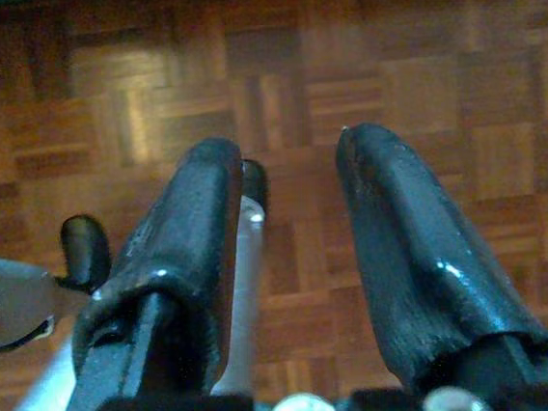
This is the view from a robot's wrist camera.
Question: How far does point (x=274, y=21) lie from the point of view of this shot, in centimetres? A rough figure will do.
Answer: 63 centimetres.

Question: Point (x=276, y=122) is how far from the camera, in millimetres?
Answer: 663 millimetres.

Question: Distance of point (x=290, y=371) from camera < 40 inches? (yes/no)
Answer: Yes.

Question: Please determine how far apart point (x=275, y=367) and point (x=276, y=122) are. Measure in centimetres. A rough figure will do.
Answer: 46 centimetres.

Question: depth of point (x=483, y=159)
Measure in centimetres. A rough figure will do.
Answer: 67 centimetres.

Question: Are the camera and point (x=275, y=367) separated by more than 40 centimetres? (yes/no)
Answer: Yes.

